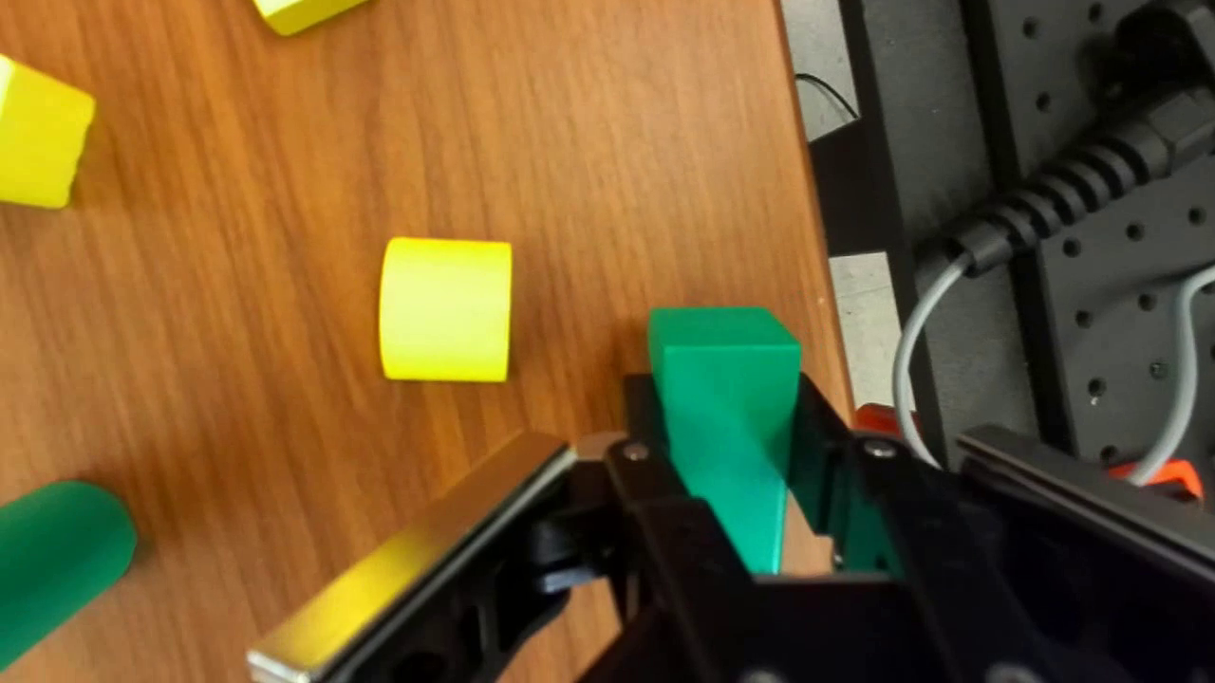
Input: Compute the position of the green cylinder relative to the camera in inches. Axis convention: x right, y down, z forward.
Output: (-5.3, 1.8, 6.8)
